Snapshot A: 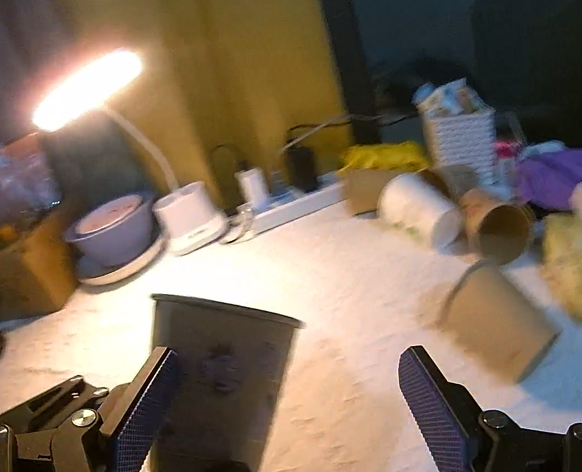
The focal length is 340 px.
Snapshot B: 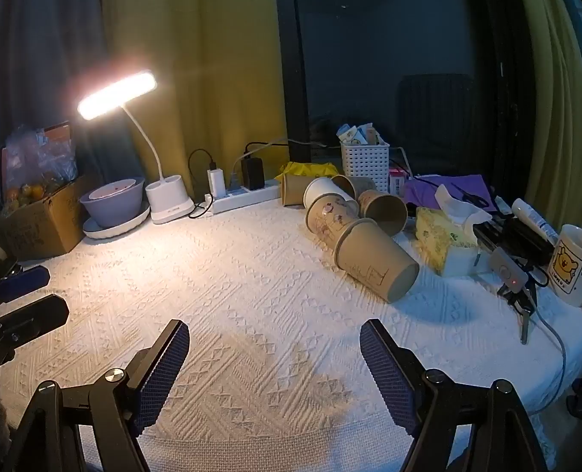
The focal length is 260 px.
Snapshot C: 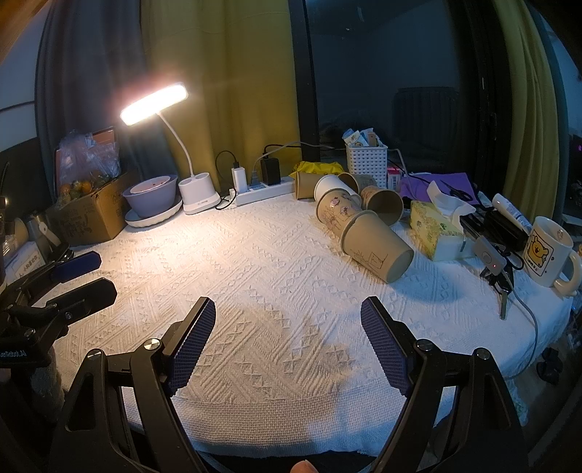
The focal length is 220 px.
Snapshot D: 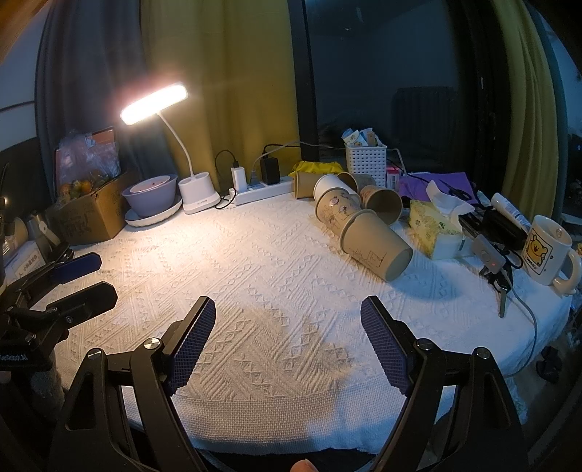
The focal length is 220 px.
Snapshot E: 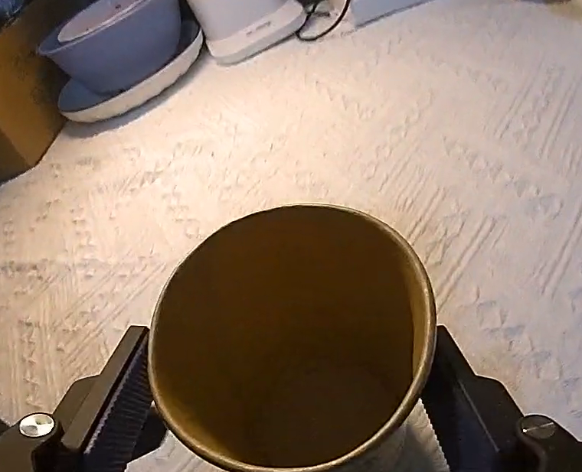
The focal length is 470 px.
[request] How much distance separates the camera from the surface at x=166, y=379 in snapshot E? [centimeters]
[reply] 10.7 centimeters
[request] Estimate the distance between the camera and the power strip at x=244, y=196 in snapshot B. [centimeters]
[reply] 56.2 centimeters
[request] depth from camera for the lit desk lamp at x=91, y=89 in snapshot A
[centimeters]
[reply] 33.2 centimeters
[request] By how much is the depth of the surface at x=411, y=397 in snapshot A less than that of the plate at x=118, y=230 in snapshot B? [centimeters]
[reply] 36.8 centimeters
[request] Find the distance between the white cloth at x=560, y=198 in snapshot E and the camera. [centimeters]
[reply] 20.6 centimeters
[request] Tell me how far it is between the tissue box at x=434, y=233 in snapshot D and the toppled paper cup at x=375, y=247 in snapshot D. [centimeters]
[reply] 10.7 centimeters
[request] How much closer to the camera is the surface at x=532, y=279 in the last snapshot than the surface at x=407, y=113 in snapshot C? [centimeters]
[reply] 46.5 centimeters
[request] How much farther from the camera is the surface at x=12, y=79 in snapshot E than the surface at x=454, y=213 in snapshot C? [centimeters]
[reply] 11.5 centimeters
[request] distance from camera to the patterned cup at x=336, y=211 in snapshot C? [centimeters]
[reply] 34.7 centimeters
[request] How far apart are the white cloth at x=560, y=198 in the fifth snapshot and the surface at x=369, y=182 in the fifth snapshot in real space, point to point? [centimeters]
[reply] 10.6 centimeters
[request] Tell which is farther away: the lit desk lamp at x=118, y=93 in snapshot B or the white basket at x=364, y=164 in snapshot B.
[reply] The white basket
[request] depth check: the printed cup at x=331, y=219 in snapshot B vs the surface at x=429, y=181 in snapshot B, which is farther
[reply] The surface at x=429, y=181 in snapshot B
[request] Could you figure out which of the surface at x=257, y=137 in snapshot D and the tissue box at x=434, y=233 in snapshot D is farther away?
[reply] The surface at x=257, y=137 in snapshot D
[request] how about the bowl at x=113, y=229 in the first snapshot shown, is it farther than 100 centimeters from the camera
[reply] No
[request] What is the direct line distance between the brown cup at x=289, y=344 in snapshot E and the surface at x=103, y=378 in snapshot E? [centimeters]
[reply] 7.5 centimeters
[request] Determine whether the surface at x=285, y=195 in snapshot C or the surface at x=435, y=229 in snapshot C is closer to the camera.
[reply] The surface at x=435, y=229 in snapshot C
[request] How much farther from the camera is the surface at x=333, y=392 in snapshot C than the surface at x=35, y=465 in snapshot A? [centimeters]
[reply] 11.2 centimeters
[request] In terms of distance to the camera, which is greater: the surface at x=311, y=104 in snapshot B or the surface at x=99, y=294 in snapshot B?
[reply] The surface at x=311, y=104 in snapshot B
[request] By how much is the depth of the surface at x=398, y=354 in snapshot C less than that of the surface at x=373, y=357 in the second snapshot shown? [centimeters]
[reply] 2.9 centimeters
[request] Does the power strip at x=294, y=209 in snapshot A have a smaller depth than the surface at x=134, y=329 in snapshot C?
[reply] No
